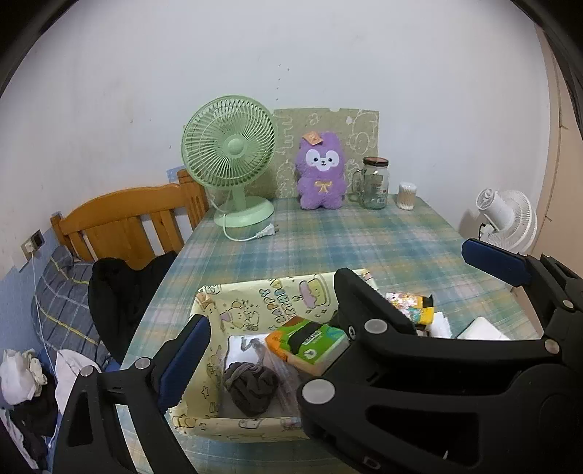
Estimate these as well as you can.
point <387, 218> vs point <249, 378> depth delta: 355 millimetres.
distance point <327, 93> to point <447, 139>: 448 millimetres.
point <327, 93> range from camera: 517 millimetres.
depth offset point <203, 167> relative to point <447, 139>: -151 millimetres.
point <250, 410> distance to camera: 181 millimetres.
